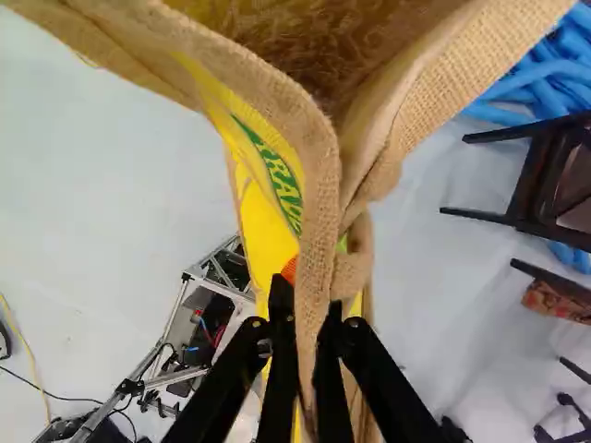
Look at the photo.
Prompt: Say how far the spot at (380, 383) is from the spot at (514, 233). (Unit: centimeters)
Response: roughly 147.5 centimeters

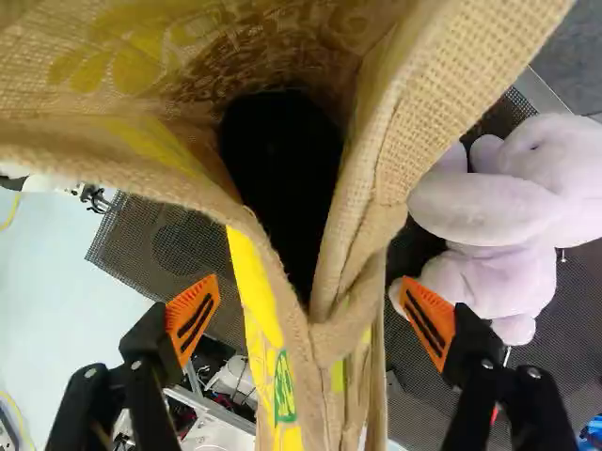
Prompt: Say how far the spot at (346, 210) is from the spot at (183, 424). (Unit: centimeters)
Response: roughly 79.8 centimeters

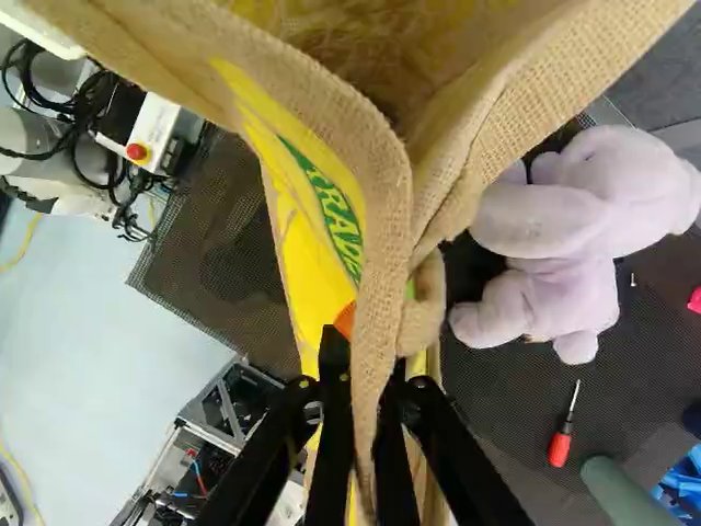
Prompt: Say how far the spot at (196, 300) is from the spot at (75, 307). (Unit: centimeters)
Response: roughly 117.2 centimeters

